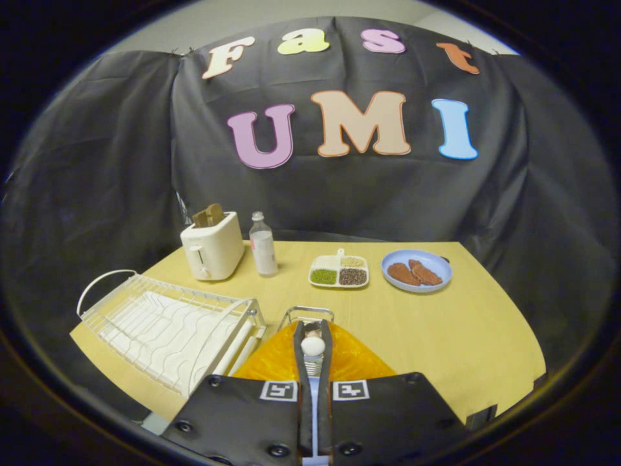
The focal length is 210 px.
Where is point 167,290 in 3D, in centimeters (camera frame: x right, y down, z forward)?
(-40.9, 18.1, 48.4)

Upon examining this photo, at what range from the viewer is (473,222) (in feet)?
2.07

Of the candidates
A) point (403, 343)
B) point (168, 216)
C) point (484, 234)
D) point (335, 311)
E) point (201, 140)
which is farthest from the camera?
point (168, 216)

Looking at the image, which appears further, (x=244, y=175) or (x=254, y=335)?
(x=244, y=175)

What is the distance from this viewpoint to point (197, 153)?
0.81 meters

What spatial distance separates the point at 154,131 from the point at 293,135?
696mm

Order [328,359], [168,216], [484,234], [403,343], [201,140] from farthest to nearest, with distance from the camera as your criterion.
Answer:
[168,216] > [201,140] > [484,234] > [403,343] > [328,359]

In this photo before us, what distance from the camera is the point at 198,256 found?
1.625 feet

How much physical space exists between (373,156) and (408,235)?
353mm

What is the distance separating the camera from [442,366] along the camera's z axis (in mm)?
233

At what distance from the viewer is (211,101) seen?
71.1 centimetres

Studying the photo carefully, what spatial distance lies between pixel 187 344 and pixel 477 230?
0.98m

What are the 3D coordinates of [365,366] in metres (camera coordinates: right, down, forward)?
(0.026, 0.072, 0.079)

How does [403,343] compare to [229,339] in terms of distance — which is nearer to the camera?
[229,339]

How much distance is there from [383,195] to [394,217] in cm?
9.9

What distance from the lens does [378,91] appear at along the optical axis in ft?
1.87

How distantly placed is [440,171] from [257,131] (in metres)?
0.71

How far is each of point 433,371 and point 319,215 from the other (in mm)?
693

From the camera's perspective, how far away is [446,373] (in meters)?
0.21

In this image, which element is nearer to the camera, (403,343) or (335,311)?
(403,343)

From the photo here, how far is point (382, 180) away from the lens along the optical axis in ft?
2.29

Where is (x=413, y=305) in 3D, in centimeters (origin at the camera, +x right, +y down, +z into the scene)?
(21.8, 17.6, 38.9)

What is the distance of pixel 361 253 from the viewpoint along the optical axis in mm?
613
